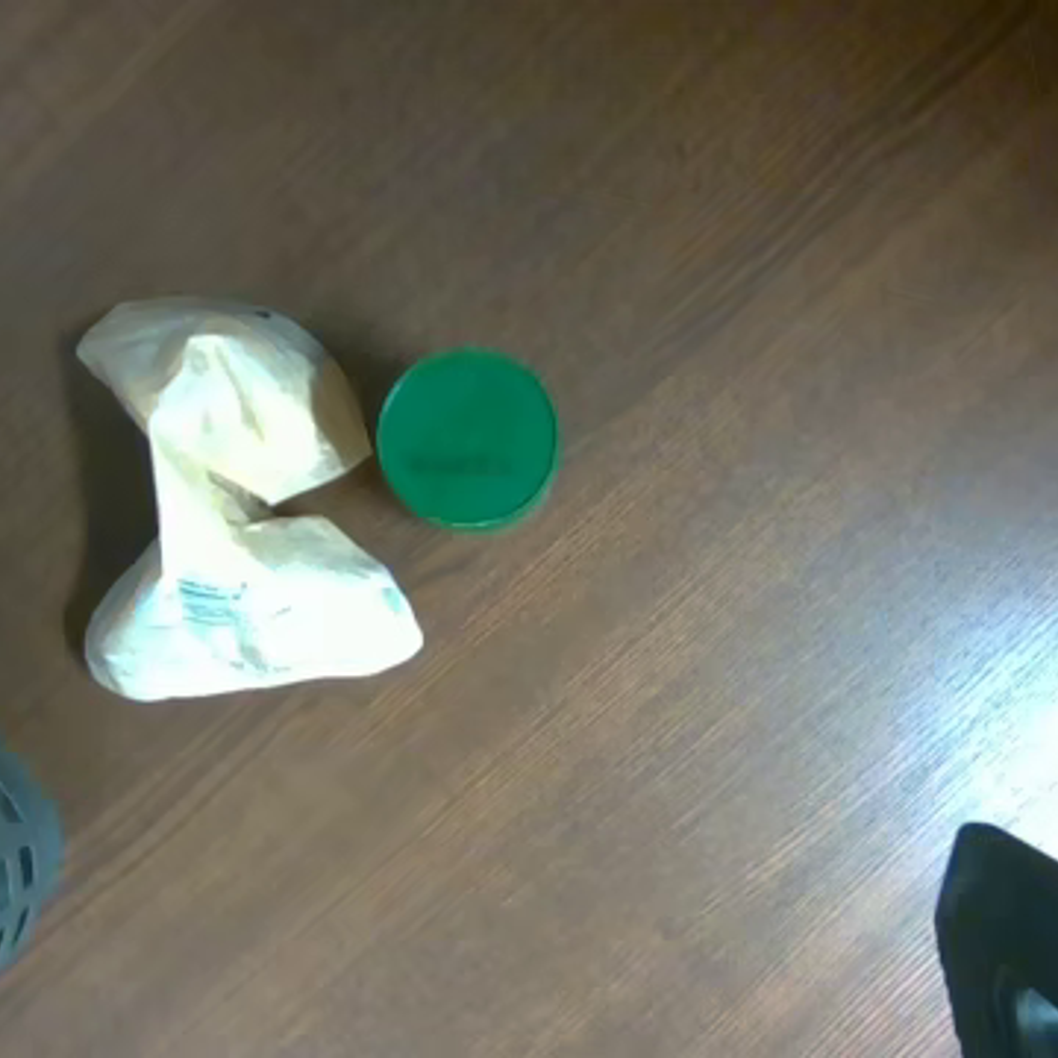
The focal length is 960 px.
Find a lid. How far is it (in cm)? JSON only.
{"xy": [465, 439], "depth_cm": 34.7}
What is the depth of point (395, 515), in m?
0.433
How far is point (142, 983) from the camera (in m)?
0.430
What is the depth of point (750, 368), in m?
0.424
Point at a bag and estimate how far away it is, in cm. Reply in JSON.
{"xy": [236, 512], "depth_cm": 38.1}
